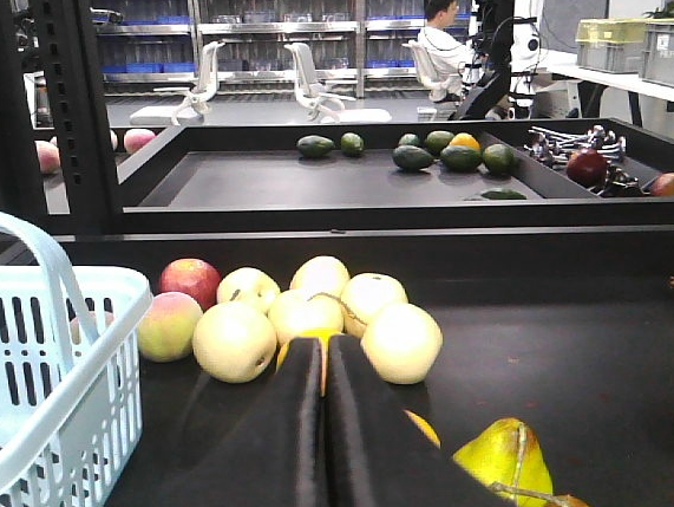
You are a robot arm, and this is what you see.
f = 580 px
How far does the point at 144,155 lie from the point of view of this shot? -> Its depth is about 125.1 centimeters.
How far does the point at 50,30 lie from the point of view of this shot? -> Its depth is about 72.7 centimeters.
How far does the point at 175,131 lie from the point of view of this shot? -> Its depth is about 150.0 centimeters.
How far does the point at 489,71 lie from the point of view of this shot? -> Its depth is about 238.6 centimeters.
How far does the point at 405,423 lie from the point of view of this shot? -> Its depth is about 8.6 centimeters.
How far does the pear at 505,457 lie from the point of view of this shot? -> Its depth is about 40.8 centimeters.
